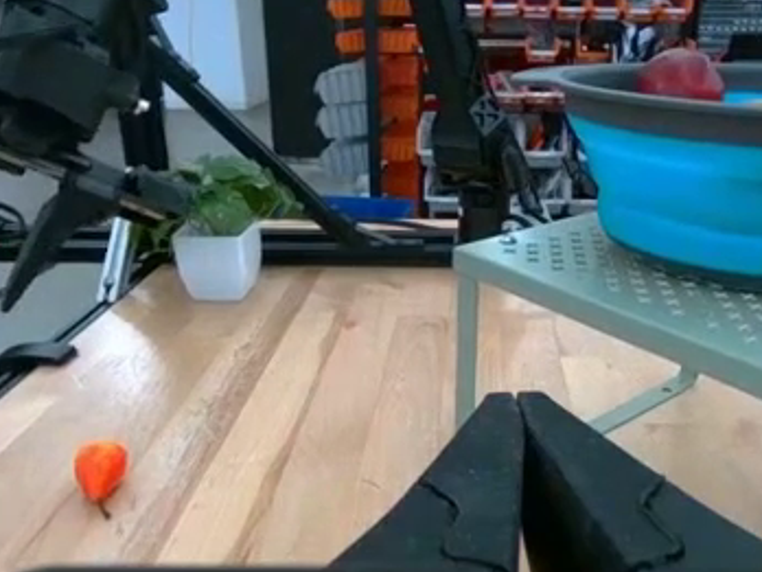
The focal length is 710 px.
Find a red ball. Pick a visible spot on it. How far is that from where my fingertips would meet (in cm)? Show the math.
Where the fingertips would meet: at (512, 421), depth ≈ 10.9 cm
Red ball: at (682, 75), depth ≈ 36.5 cm
Ahead = object depth - fingertip depth = 36.5 - 10.9 = 25.6 cm
Right of the fingertips ≈ 11.3 cm
Down from the fingertips ≈ -13.5 cm
Distance = √(ahead² + right² + down²) = √(25.6² + 11.3² + (-13.5)²) = 31.1 cm
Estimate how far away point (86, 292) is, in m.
0.764
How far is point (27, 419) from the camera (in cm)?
49.3
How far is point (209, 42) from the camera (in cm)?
506.1
